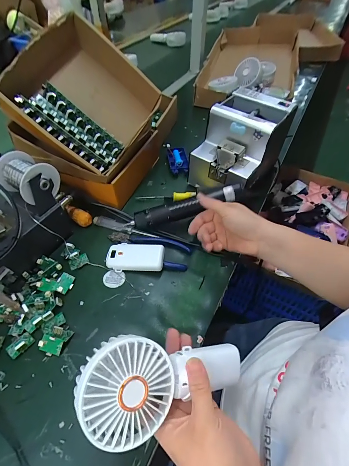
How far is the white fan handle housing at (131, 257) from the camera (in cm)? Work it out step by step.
Opposite edges: (106, 256), (163, 258)
Physical span ≈ 9.5 cm
Span in pixels = √((163 - 106)² + (258 - 256)²) = 57 px
Focal length ≈ 260 px
Depth = focal length × physical span / span in pixels = 260 × 9.5 / 57 = 43.3 cm
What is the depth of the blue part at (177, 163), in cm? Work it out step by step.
Opposite edges: (176, 147), (176, 176)
Physical span ≈ 6.7 cm
Span in pixels = 176 - 147 = 29 px
Depth = focal length × physical span / span in pixels = 260 × 6.7 / 29 = 60.1 cm
